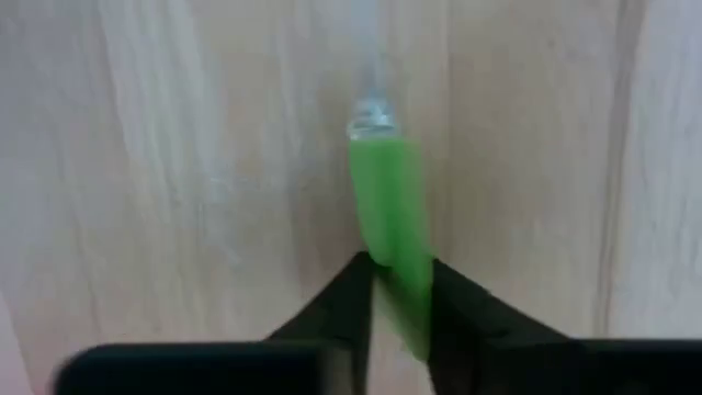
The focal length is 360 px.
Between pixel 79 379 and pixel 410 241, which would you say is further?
pixel 410 241

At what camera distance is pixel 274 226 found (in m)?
0.098

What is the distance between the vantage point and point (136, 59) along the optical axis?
0.088 metres

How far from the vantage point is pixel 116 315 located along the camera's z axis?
104 mm

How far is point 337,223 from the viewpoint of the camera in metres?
0.095

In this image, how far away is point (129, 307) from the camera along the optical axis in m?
0.103

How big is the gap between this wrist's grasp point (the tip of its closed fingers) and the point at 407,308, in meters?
0.018

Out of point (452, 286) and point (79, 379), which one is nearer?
point (79, 379)

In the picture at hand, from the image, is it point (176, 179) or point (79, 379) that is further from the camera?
point (176, 179)

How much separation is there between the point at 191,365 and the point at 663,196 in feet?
0.393

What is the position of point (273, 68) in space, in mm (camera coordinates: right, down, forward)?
(-20, -33, 89)

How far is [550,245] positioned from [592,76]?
0.150 ft

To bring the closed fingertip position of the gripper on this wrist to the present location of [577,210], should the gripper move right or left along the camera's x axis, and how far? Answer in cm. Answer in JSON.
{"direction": "right", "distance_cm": 5.2}

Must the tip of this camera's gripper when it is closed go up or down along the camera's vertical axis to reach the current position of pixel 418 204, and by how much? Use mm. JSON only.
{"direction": "up", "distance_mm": 18}

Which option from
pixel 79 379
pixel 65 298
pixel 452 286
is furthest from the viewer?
pixel 65 298

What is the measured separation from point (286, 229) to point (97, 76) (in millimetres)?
62

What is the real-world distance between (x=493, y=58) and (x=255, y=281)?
0.087 meters

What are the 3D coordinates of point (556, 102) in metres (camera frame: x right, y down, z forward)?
(0.052, -0.025, 0.091)

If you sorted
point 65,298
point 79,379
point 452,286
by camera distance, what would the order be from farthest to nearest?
point 65,298, point 452,286, point 79,379

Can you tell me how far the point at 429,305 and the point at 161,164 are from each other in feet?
0.255

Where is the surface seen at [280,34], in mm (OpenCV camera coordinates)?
(-18, -41, 87)

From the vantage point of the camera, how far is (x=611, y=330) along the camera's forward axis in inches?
4.18

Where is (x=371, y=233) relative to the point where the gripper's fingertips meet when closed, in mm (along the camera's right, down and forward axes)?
(-6, -11, -17)

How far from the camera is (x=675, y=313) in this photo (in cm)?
10.5

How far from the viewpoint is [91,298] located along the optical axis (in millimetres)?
103

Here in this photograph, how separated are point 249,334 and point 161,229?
0.039 meters

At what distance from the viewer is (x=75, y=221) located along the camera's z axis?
0.097 meters
